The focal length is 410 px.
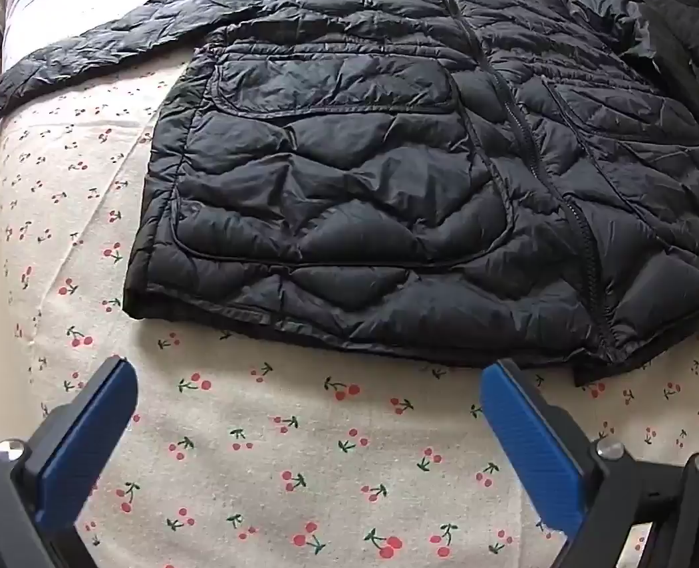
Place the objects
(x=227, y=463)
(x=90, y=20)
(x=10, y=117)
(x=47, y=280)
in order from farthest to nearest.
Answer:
(x=90, y=20)
(x=10, y=117)
(x=47, y=280)
(x=227, y=463)

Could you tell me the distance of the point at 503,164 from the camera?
0.274 meters

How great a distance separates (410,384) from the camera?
0.219 meters

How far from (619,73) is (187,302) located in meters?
0.517

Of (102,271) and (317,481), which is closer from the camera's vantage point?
(317,481)

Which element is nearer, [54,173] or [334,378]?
[334,378]

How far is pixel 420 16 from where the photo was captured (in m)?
0.390

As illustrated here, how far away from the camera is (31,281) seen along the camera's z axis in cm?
23.3

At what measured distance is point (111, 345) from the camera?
8.56 inches

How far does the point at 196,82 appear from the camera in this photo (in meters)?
0.322

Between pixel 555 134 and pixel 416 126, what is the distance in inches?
5.16

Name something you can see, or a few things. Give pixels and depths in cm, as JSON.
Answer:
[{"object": "cherry-print sheet", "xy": [270, 502], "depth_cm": 18.1}]

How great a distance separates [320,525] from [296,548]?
0.056ft

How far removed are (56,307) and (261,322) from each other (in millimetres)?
149

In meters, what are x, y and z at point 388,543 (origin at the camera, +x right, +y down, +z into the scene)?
(0.022, 0.128, 0.174)

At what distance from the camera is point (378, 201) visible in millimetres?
246

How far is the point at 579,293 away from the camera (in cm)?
22.7

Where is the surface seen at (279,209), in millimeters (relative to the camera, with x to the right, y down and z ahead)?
(-43, -46, 248)
